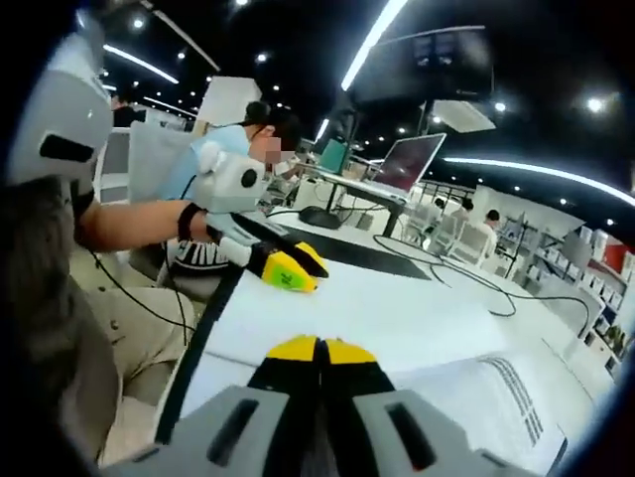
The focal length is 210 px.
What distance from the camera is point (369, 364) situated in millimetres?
76

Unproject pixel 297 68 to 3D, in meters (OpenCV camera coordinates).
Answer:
(-0.471, -3.227, 2.908)

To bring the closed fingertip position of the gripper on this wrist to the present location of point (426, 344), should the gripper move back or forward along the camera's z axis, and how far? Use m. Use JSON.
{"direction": "forward", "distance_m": 0.029}

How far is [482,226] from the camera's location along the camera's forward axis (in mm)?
2143

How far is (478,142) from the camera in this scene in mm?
3070

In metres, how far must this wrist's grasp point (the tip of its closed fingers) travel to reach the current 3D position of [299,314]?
0.043

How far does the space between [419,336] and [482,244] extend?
107.86 inches

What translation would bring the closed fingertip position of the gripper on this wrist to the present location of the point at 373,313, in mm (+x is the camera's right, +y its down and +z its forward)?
(39, 16, 62)

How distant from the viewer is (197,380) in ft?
0.247

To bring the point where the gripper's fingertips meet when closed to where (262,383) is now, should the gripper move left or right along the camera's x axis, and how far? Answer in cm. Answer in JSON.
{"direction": "left", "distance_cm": 3.3}

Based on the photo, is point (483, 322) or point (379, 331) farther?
point (483, 322)

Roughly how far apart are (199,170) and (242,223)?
8.4cm

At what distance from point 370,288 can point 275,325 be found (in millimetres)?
141

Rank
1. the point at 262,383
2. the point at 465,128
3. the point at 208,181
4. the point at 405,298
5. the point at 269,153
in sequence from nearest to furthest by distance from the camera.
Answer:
the point at 262,383 < the point at 208,181 < the point at 405,298 < the point at 269,153 < the point at 465,128

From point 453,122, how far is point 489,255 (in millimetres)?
2267

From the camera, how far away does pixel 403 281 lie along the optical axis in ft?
0.974

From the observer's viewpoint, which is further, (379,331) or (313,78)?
(313,78)

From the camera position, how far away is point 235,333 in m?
0.116

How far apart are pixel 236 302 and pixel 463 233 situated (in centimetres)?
299.1

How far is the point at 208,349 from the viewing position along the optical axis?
3.80 inches

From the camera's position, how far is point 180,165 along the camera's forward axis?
588mm

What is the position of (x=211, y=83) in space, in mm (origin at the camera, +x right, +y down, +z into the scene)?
(-2521, -3563, 3252)

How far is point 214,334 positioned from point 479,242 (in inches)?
114.68

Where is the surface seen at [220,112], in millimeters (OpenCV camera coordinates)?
(-2176, -2728, 3473)

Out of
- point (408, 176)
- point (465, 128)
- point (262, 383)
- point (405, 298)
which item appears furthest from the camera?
point (465, 128)

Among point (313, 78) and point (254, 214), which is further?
point (313, 78)

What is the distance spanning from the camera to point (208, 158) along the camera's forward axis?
194mm
